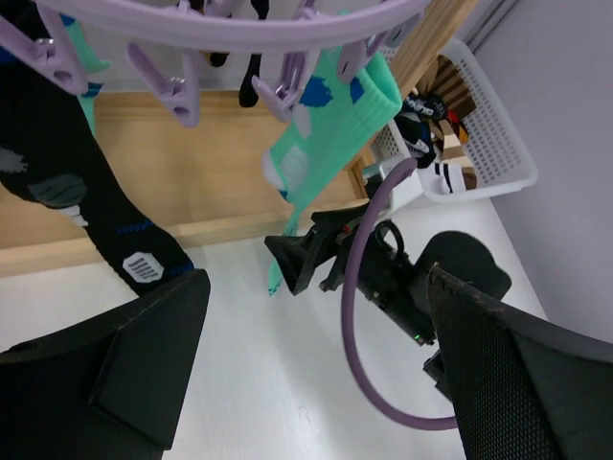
How far do I shift left or right to line up with the mint sock at pixel 339,115? (Unit: cm) No need to be exact. Leave out the unit. Use signs: + is left.
-2

fingertips to the mint sock at pixel 339,115, forward component along the tool axis only? (Unit: cm) No need to be exact. Leave out the unit.
18

